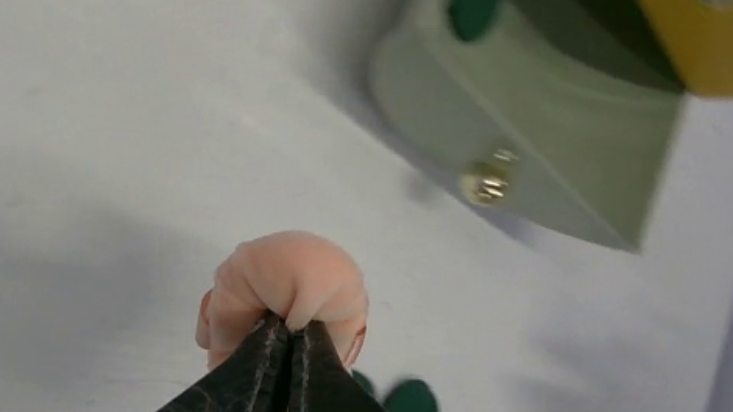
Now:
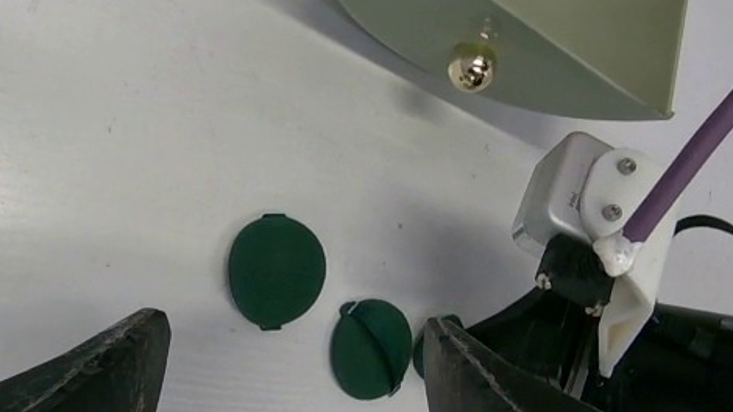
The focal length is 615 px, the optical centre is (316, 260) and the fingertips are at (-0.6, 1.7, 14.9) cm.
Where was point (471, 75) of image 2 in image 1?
[487, 194]
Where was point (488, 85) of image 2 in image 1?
[497, 201]
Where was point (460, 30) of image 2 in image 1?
[481, 149]
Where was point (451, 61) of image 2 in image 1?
[468, 173]
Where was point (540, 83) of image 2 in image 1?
[540, 205]
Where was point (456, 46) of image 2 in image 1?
[476, 163]
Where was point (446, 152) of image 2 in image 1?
[438, 238]
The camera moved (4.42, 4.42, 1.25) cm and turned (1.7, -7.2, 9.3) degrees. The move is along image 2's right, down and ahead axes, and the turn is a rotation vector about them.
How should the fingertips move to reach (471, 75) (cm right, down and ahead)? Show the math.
Same point in image 1: (487, 194)
Lens distortion: small
Corrected for the turn = (487, 194) rotated by (-1.7, 7.2, -9.3) degrees = (560, 176)
Parallax in y = 176 - 75 = 101 px
Pixels from centre = 176 - 260 = -84 px
Depth = (focal length × move down - pixels from centre × move ahead) / parallax = (615 × 4.42 - (-84) × 1.25) / 101 = (2718.3 - (-105)) / 101 = 2823.3 / 101 = 28.0 cm
Right of the camera = (x - centre x) × depth / focal length = (471 - 316) × 28.0 / 615 = 7.1 cm
Down from the camera = (y - centre y) × depth / focal length = (75 - 260) × 28.0 / 615 = -8.4 cm
Offset = (right, down, depth) - fingertips = (7.1, -8.4, 28.0) - (-0.6, 1.7, 14.9) = (7.7, -10.1, 13.1) cm
Would closing now pinch that exact spot? no
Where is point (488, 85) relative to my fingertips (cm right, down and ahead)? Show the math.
Same point in image 1: (497, 201)
Lens distortion: small
Corrected for the turn = (497, 201) rotated by (-1.7, 7.2, -9.3) degrees = (572, 181)
Parallax in y = 181 - 85 = 96 px
Pixels from centre = 181 - 260 = -79 px
Depth = (focal length × move down - pixels from centre × move ahead) / parallax = (615 × 4.42 - (-79) × 1.25) / 96 = (2718.3 - (-98.75)) / 96 = 2817.05 / 96 = 29.3 cm
Right of the camera = (x - centre x) × depth / focal length = (488 - 316) × 29.3 / 615 = 8.2 cm
Down from the camera = (y - centre y) × depth / focal length = (85 - 260) × 29.3 / 615 = -8.3 cm
Offset = (right, down, depth) - fingertips = (8.2, -8.3, 29.3) - (-0.6, 1.7, 14.9) = (8.8, -10.0, 14.4) cm
Would closing now pinch that exact spot? no
